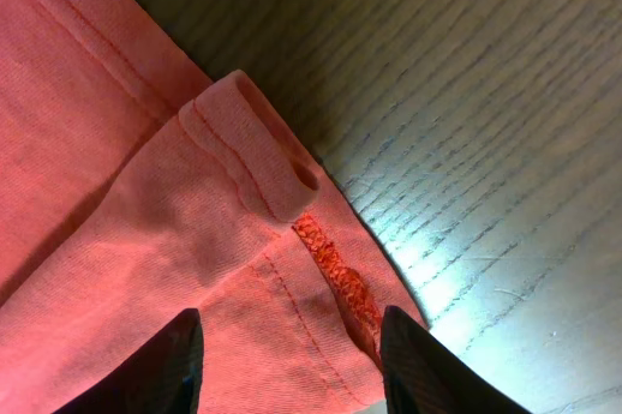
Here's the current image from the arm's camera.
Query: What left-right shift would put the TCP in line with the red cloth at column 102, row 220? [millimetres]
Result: left: 54 millimetres
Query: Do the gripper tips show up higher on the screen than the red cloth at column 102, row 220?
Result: no
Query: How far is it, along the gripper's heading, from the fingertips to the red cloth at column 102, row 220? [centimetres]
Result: ~2.8 centimetres
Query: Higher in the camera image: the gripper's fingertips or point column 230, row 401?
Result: the gripper's fingertips
